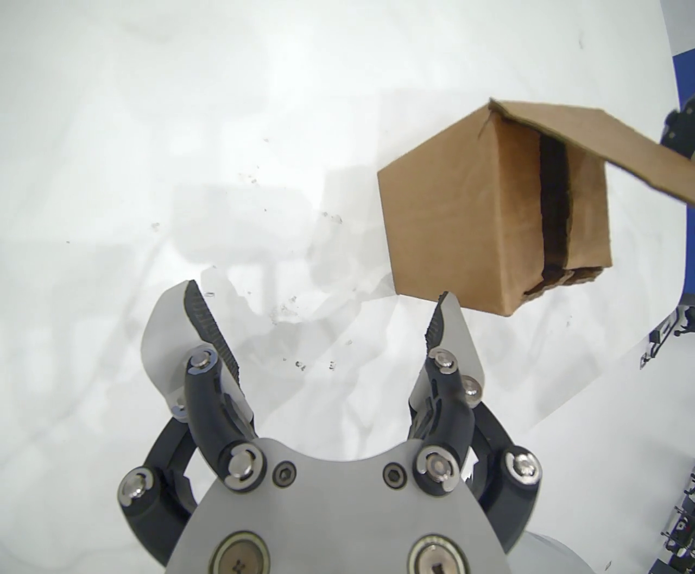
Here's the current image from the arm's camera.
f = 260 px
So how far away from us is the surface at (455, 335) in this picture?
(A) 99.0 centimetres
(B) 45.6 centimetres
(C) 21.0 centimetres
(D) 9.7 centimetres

D

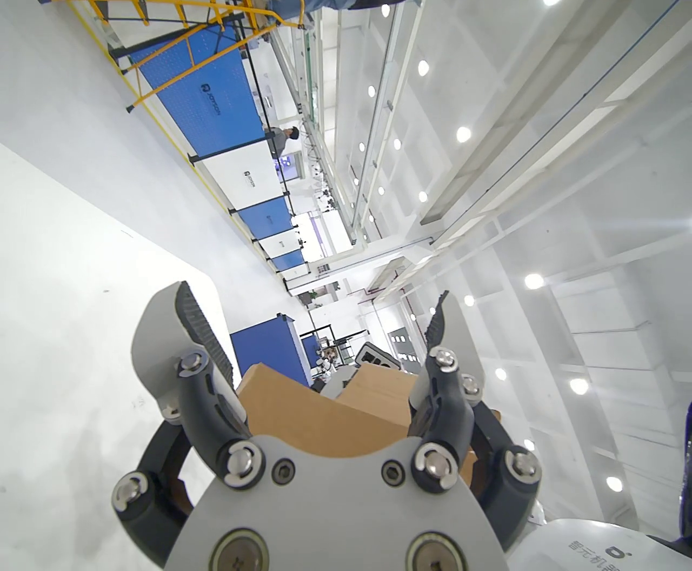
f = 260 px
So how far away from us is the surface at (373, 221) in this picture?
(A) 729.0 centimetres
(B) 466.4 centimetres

A

